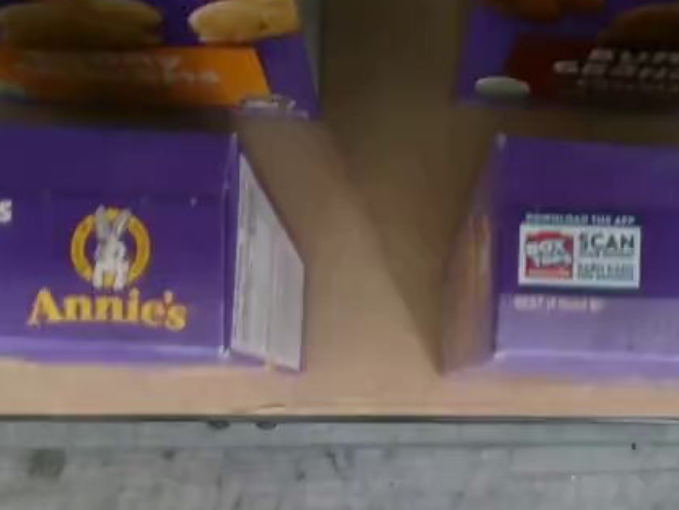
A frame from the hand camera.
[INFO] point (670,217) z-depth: 7.8 inches
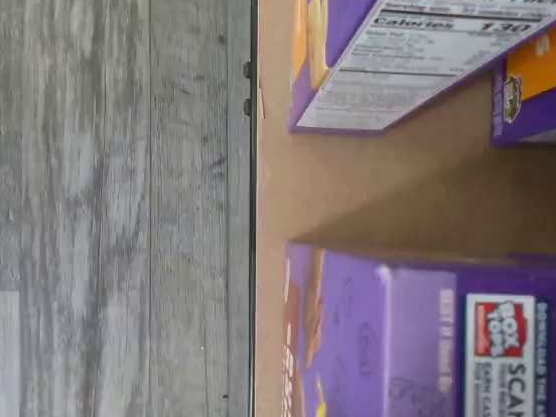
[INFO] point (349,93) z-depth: 8.4 inches
